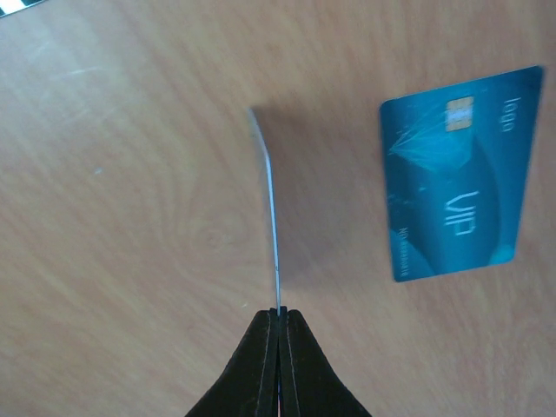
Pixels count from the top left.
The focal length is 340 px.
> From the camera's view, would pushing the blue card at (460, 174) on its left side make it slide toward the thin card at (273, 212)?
No
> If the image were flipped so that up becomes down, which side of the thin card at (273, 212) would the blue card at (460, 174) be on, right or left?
Right
